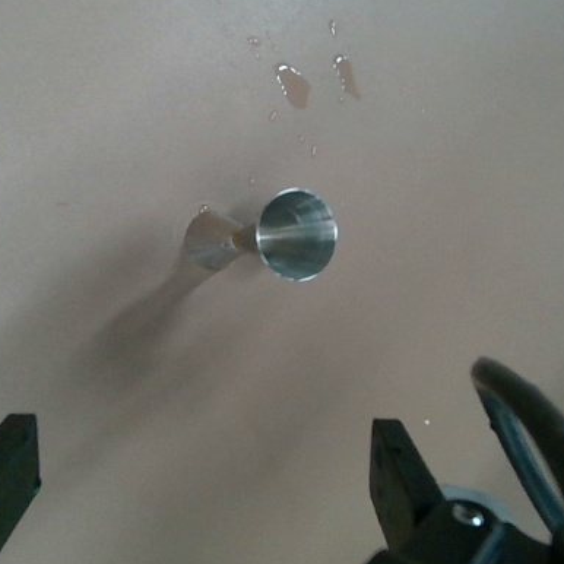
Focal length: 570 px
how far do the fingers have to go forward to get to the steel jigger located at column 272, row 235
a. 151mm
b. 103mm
a
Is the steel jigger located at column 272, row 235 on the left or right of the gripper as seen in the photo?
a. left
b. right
b
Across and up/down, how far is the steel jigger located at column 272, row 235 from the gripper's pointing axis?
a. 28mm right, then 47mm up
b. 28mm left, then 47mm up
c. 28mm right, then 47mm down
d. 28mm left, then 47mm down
a
